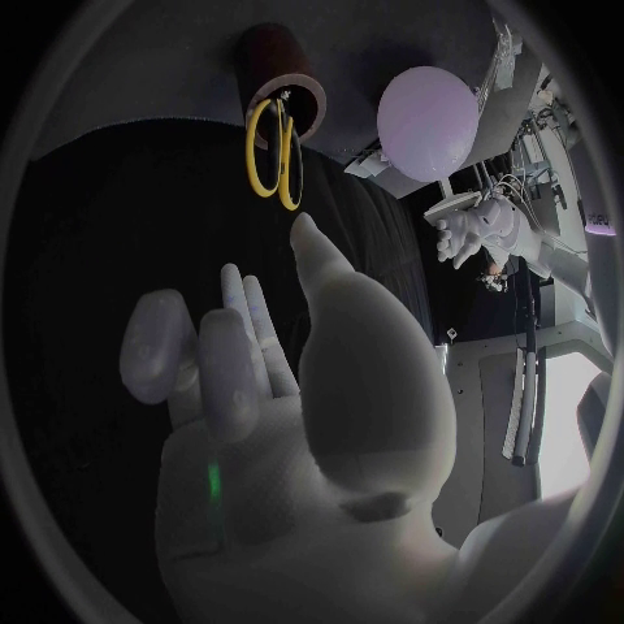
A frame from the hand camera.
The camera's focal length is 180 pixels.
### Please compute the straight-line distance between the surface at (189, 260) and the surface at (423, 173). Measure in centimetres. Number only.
55.3

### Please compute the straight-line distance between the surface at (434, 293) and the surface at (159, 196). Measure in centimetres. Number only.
329.1

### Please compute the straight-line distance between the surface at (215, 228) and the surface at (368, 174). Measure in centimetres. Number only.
50.7

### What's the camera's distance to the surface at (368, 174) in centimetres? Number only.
49.3

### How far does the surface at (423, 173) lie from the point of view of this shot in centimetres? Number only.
21.4

